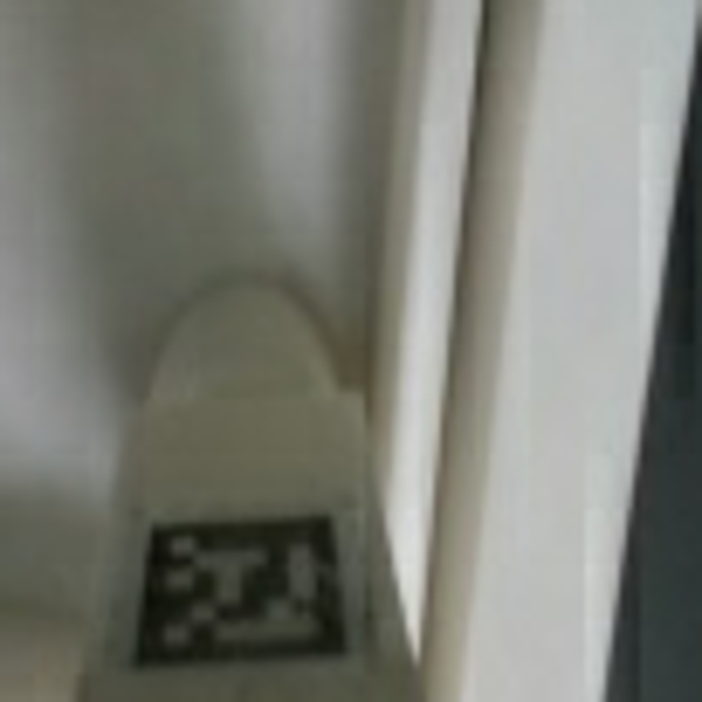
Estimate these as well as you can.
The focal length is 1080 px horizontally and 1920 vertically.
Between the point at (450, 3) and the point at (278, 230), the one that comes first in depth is the point at (450, 3).
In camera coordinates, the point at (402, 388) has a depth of 15 cm.
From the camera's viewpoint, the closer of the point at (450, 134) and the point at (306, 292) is the point at (450, 134).
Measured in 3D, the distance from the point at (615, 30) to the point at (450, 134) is 2 cm.
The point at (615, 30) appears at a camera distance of 14 cm.
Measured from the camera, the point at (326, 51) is 16 cm away.
